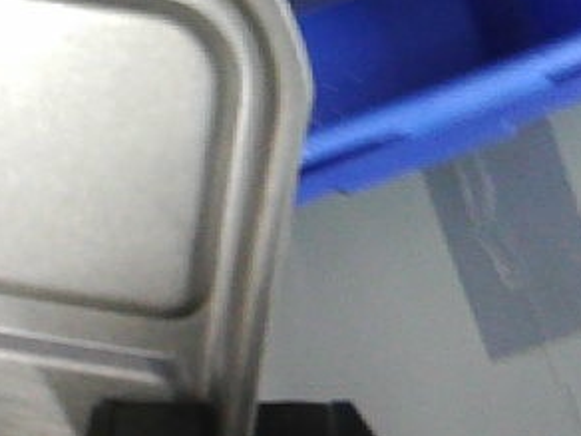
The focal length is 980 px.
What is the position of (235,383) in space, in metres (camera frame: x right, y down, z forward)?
(-0.006, 0.019, 0.116)

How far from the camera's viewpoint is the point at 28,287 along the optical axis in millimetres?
116

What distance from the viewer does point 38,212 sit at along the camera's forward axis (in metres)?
0.114

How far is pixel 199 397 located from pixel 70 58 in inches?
1.69

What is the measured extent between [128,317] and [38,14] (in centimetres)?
3.7

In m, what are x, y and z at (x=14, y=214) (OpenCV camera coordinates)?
(-0.032, 0.000, 0.114)

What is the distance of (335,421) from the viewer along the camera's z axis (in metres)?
0.108

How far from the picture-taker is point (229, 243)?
11.9 cm

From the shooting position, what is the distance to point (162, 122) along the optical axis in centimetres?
11.5

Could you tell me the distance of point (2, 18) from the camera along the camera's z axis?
11.0 centimetres

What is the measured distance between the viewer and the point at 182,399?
11.9 cm

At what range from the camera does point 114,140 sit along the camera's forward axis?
11.4 cm

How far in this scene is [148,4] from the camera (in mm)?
110

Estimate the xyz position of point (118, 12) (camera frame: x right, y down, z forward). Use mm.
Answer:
(-20, -23, 111)
